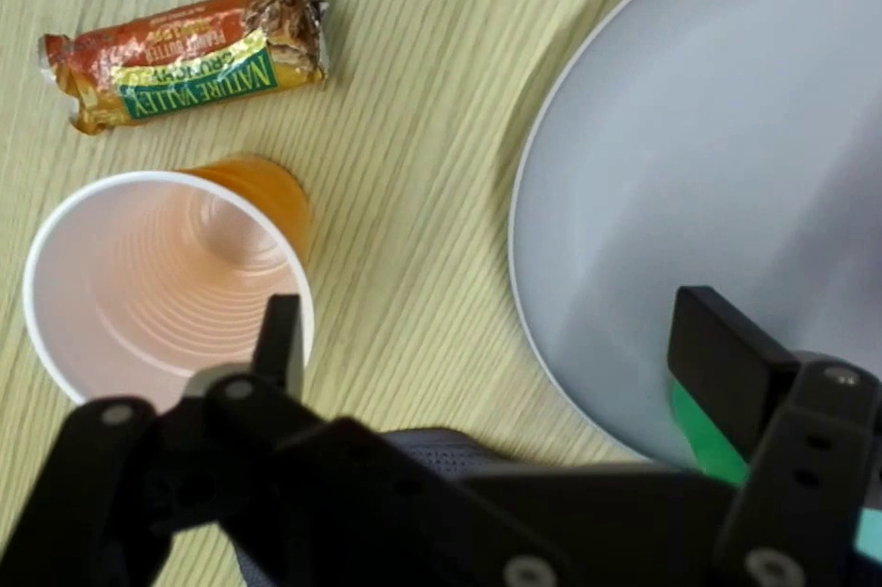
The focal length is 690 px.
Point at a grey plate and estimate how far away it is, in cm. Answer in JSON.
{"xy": [596, 191], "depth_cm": 31.0}
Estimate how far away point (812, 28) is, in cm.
28.5
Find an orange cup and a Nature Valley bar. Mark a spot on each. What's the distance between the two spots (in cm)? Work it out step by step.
Orange cup: pixel (163, 276), depth ≈ 29.7 cm
Nature Valley bar: pixel (186, 56), depth ≈ 28.6 cm
Difference across the image ≈ 9.2 cm
Depth difference = 29.7 - 28.6 = 1.1 cm
Straight-line distance = √(difference across the image² + depth difference²) = √(9.2² + 1.1²) = 9.3 cm
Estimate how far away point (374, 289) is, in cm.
33.5
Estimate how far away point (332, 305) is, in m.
0.340
